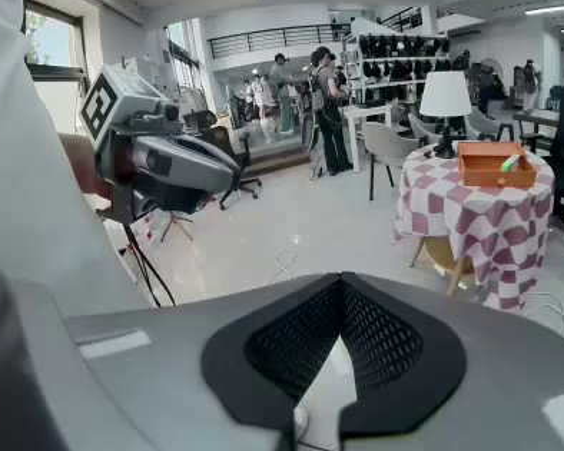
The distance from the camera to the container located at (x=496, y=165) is 0.496 metres.
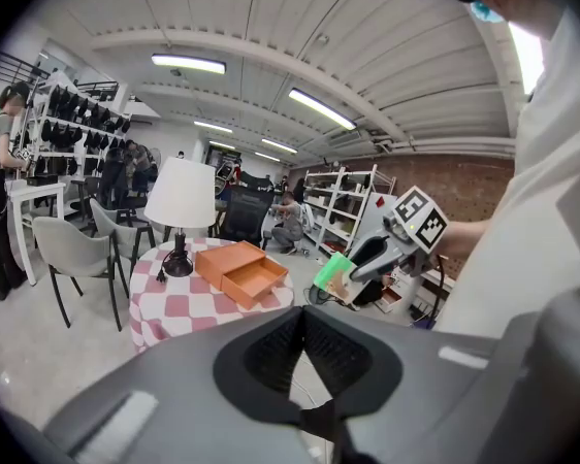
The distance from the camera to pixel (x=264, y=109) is 3.160 metres.
